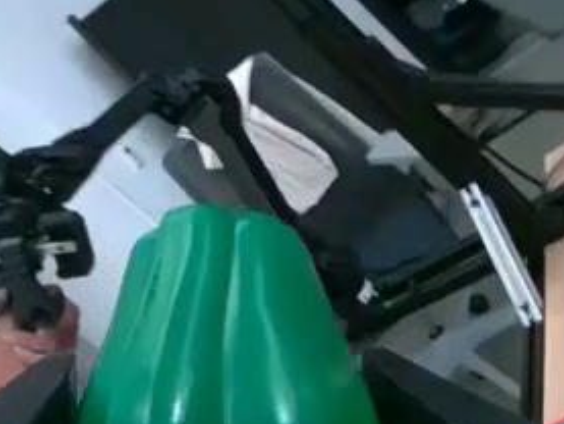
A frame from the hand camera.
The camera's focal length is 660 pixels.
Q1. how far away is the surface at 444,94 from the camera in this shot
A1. 69.7 cm

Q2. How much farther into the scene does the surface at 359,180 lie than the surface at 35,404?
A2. 195.2 cm

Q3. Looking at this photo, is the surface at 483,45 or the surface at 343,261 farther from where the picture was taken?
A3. the surface at 483,45

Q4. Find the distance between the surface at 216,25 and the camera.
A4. 322.0 cm

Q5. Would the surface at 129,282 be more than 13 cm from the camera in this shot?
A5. no

